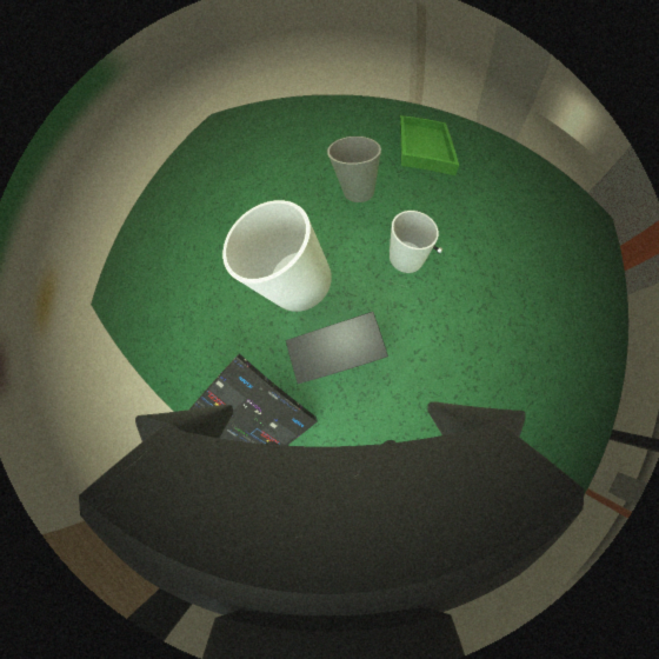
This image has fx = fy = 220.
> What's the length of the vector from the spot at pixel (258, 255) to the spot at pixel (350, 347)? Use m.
0.20 meters
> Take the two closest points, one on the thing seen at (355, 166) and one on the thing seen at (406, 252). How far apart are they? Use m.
0.10 meters
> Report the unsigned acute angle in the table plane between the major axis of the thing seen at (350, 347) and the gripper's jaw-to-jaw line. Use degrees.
16°
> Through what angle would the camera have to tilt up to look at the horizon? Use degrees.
77°
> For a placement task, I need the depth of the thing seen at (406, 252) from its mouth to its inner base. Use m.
0.08 meters
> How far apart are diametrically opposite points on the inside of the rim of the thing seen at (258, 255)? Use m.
0.11 meters
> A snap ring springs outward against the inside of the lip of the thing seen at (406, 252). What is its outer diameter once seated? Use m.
0.06 meters
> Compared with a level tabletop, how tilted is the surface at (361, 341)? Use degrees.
0°
